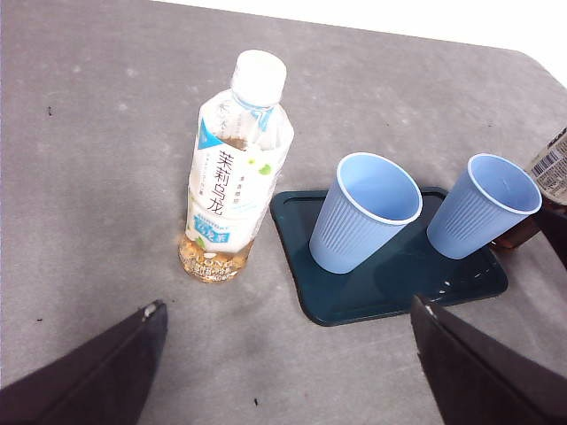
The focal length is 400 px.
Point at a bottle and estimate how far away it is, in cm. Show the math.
Location: (244, 135)
Endpoints: (193, 160), (278, 173)
Apparent size = sqrt((278 - 193)^2 + (173 - 160)^2) = 86 px
Real size: about 5.8 cm
Distance from the camera = focal length * real size / apparent size = 400 * 5.8 / 86 = 27.0 cm
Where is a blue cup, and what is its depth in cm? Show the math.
Location: (373, 198)
Endpoints: (309, 245), (403, 169)
Apparent size = sqrt((403 - 309)^2 + (245 - 169)^2) = 121 px
Real size: about 11.9 cm
Distance from the camera = focal length * real size / apparent size = 400 * 11.9 / 121 = 39.3 cm
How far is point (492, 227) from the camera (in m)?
0.42
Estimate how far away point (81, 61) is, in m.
0.50
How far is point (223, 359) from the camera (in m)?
0.33
